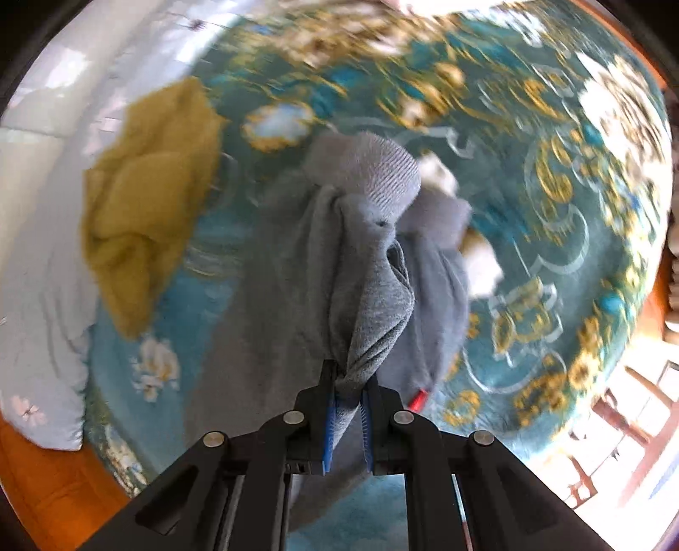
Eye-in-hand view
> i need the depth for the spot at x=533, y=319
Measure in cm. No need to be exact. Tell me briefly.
Looks like 19 centimeters.
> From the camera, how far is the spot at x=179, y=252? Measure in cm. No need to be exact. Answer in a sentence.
I'd estimate 27 centimeters.
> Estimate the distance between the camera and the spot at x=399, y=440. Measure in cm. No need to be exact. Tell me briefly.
Estimated at 7 centimeters.
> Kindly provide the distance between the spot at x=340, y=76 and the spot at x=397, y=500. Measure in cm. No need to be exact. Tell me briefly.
Estimated: 49 centimeters.
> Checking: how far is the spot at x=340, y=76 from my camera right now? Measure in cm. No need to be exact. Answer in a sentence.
It's about 21 centimeters away.
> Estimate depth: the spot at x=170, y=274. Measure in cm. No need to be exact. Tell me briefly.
28 centimeters.
